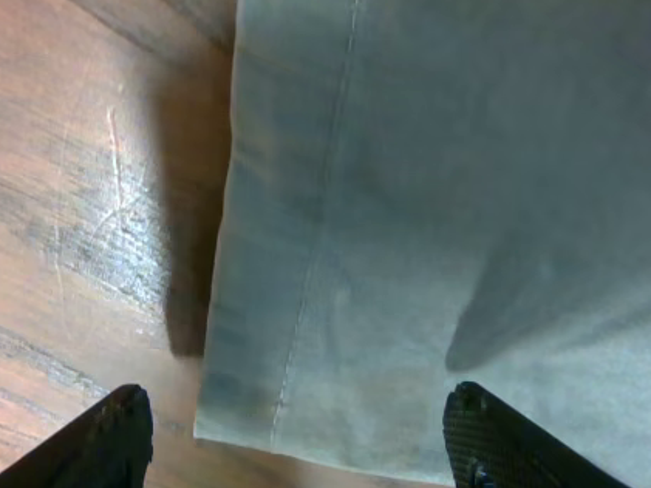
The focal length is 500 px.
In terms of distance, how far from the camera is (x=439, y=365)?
4.37 inches

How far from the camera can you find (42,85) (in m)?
0.083

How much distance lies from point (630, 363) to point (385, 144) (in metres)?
0.072

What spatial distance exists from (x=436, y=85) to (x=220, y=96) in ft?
0.119

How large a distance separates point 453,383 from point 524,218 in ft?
0.136

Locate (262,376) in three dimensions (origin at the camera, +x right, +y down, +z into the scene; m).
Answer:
(-0.014, 0.030, 0.113)

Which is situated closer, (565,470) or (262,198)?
(565,470)

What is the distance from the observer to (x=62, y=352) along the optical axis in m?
0.110

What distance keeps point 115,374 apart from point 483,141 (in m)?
0.093

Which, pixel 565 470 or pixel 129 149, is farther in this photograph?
pixel 129 149

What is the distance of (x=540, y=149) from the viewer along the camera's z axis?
0.288 ft

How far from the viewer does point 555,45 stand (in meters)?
0.080

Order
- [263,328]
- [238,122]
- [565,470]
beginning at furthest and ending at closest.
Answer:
1. [263,328]
2. [238,122]
3. [565,470]

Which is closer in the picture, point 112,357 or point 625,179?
point 625,179

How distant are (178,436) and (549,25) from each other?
0.381 ft

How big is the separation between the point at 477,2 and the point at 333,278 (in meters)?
0.055

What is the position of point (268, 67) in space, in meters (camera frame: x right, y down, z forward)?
(-0.010, -0.029, 0.082)

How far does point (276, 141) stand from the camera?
88 millimetres

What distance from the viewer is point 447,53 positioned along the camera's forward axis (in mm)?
81

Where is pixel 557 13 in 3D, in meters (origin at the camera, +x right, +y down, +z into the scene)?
(0.036, -0.036, 0.078)

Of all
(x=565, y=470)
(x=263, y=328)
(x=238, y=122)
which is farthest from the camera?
(x=263, y=328)

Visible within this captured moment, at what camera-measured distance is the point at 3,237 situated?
9.7 centimetres

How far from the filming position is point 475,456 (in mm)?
85
